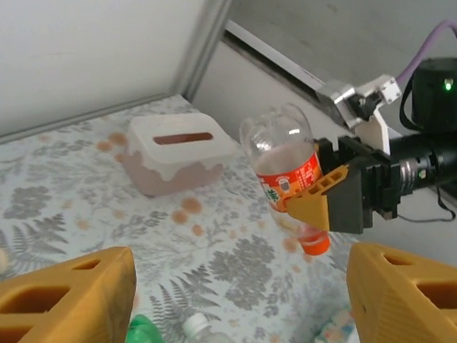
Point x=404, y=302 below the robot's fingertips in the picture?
Yes

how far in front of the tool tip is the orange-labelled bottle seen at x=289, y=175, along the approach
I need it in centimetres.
20.2 cm

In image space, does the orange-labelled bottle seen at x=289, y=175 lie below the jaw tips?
No

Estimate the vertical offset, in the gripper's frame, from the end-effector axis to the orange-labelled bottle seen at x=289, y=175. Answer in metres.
Down: 0.103 m

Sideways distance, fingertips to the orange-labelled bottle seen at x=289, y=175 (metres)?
Right: 0.045 m

